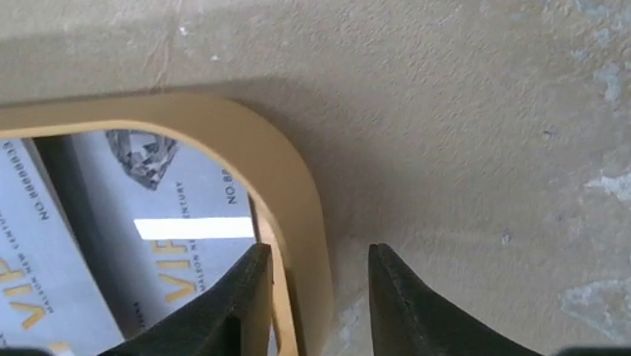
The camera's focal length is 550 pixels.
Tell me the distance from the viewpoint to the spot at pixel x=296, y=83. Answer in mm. ~156mm
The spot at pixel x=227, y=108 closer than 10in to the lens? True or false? true
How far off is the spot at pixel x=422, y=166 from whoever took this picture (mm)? ~156mm
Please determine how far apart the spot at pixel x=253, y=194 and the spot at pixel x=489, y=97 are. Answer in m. ~0.07m
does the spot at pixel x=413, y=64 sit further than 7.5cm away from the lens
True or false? true
